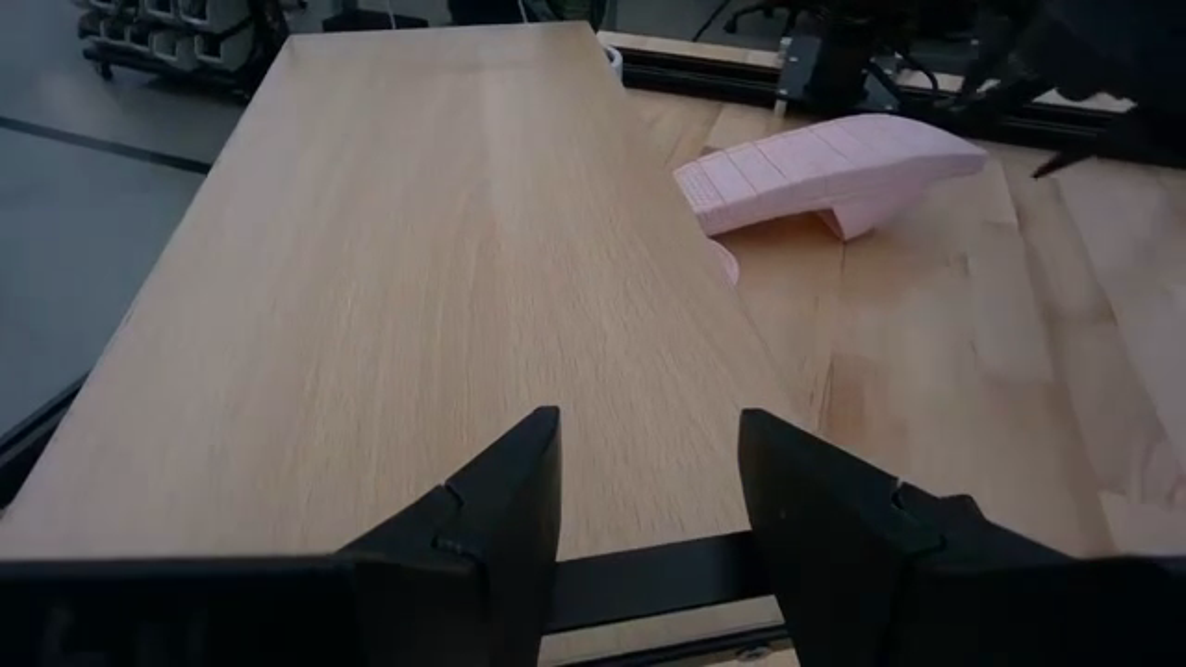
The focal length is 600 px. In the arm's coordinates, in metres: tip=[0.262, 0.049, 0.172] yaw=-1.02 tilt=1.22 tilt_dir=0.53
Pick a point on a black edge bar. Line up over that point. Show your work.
Black edge bar: at (619, 586)
Going straight down, the gripper lands at: (636, 556)
Error right in the picture ≈ -0.005 m
Error up in the picture ≈ -0.017 m
Picture right, in the arm's axes = (cos(yaw), sin(yaw)) = (cos(-1.02), sin(-1.02)) = (0.523, -0.852)
Picture up, in the arm's axes = (-sin(yaw), cos(yaw)) = (0.852, 0.523)
Move = error right × picture right + error up × picture up = -0.005 × (0.523, -0.852) + (-0.017) × (0.852, 0.523) = (-0.017, -0.005) m
New position = tip + move = (0.262, 0.049) + (-0.017, -0.005) = (0.245, 0.044) m
Distance to move = √((-0.017)² + (-0.005)²) = 0.018 m
Lined up before moving (within 0.02 m)? 0.018 < 0.02, so yes
